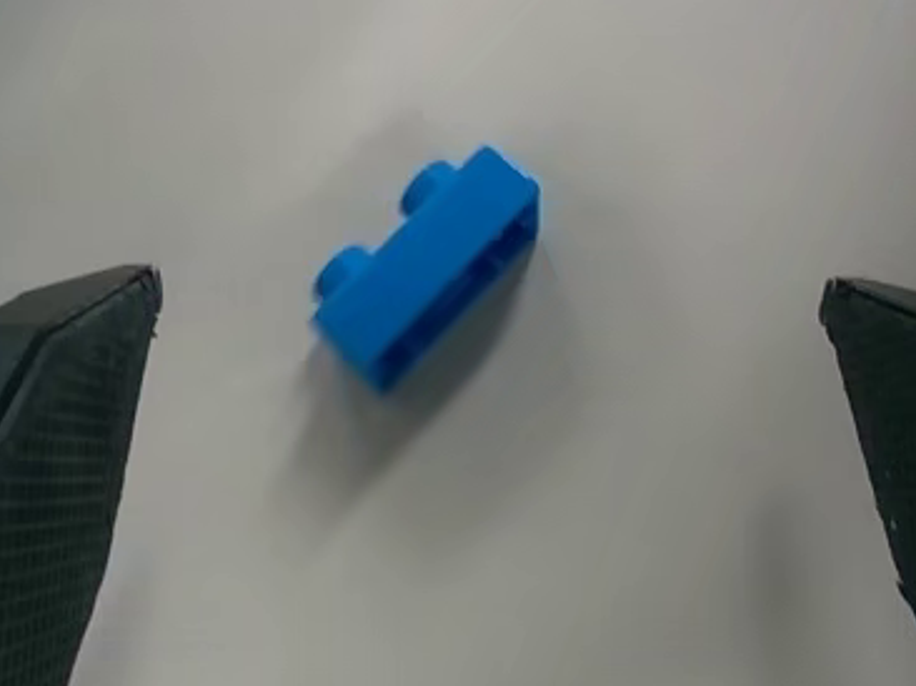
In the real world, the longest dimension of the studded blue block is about 3 cm.
